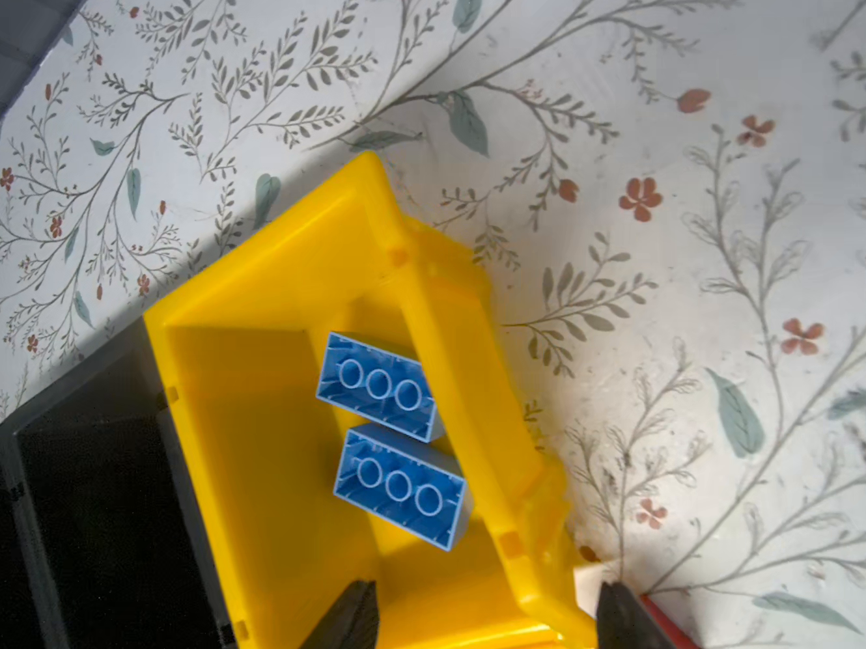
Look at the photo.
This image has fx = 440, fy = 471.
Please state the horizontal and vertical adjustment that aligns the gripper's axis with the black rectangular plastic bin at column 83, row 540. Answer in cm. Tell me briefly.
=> You'd move 21.5 cm to the left and 9.4 cm down.
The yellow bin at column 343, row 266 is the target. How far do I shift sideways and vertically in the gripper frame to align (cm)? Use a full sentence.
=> Move the gripper 6.5 cm to the left and 3.7 cm up.
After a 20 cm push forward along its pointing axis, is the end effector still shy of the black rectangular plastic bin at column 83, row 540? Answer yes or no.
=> No.
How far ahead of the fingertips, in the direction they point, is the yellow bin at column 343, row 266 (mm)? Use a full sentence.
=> The remaining forward travel before the fingers are even with the yellow bin at column 343, row 266 is 121 mm.
